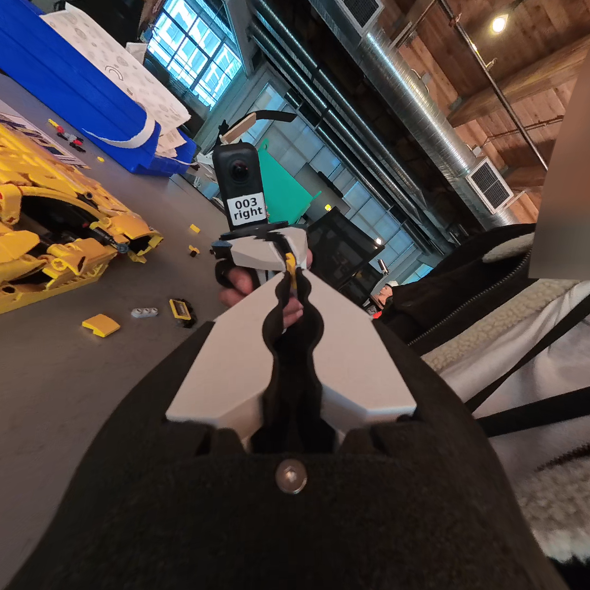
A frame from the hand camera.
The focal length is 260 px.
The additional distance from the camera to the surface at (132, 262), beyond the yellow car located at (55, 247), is 11.6 centimetres.
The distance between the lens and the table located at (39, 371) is 14.3 centimetres.
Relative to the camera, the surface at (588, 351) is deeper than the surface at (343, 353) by 12.4 centimetres.
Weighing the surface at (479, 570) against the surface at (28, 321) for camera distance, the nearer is the surface at (479, 570).
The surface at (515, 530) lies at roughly 4.6 centimetres from the camera.
